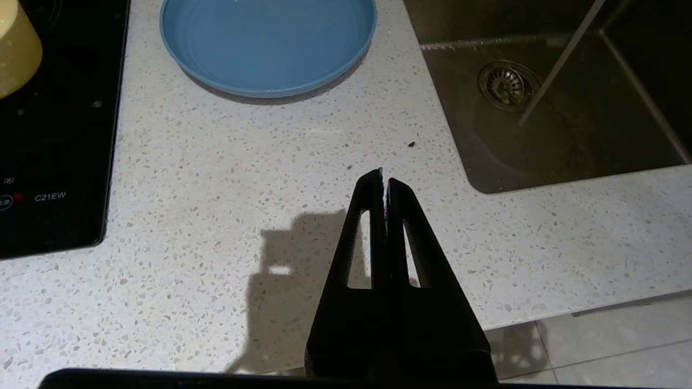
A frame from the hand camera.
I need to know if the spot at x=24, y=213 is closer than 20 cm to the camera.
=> no
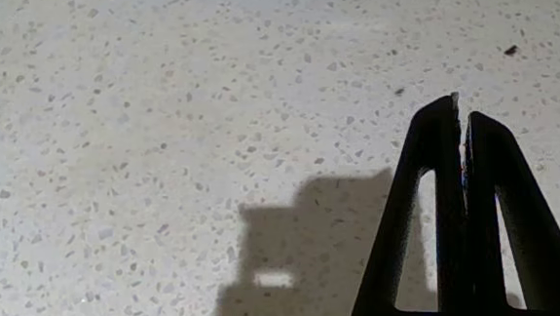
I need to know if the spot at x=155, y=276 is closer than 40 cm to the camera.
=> yes
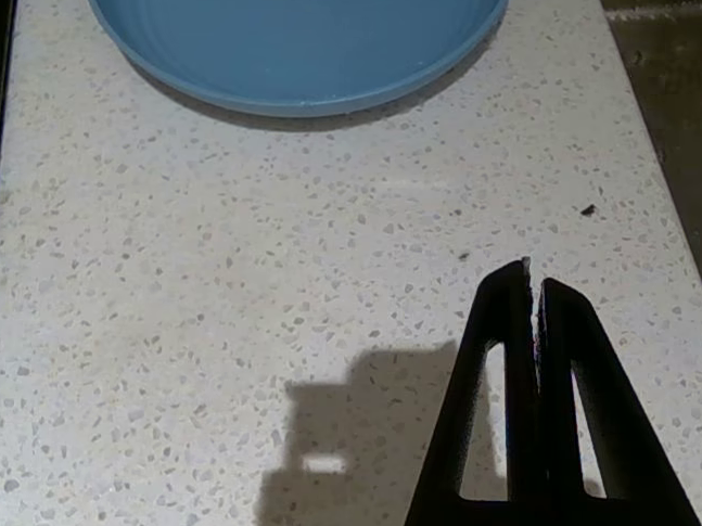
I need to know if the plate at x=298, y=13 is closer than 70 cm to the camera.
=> yes
